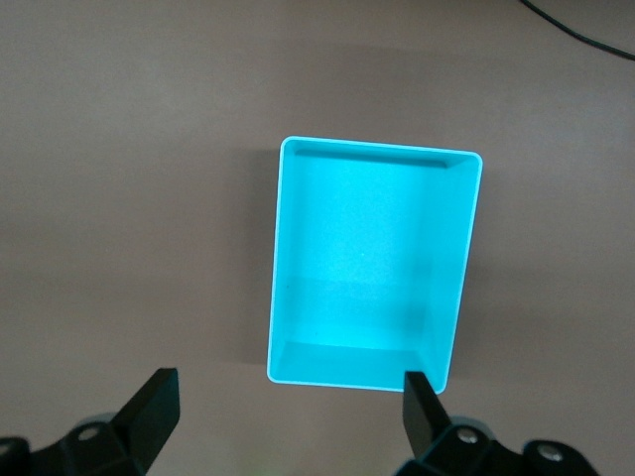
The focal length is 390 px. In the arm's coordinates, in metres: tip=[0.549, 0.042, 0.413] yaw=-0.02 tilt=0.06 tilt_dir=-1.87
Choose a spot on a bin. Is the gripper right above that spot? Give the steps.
Bin: pixel (372, 268)
Where the gripper would land: (314, 232)
Offset right in the image ≈ 0.087 m
Offset up in the image ≈ -0.055 m
Image right, in the arm's axes = (cos(yaw), sin(yaw)) = (cos(-0.02), sin(-0.02)) = (1.000, -0.020)
Image up, in the arm's axes = (-sin(yaw), cos(yaw)) = (0.020, 1.000)
Move = offset right * image right + offset up * image up = 0.087 * (1.000, -0.020) + (-0.055) * (0.020, 1.000) = (0.086, -0.057) m
Target = tip + move = (0.549, 0.042) + (0.086, -0.057) = (0.635, -0.015) m
Length of the move = sqrt(0.086^2 + (-0.057)^2) = 0.103 m
Lined up (within 0.02 m)? 0.103 >= 0.02, so no
